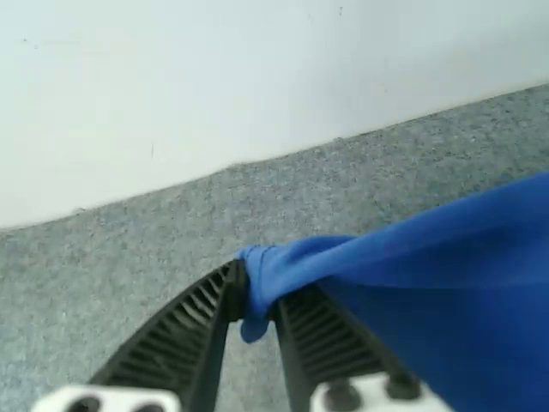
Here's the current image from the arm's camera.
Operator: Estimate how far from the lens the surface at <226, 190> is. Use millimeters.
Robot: Estimated at 395 mm.
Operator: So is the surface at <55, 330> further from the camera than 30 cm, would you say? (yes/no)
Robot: Yes
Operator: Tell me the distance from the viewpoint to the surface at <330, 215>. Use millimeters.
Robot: Its depth is about 347 mm.
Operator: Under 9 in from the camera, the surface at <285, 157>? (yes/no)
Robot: No
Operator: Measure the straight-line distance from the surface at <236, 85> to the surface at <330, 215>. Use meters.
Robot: They're about 0.140 m apart.
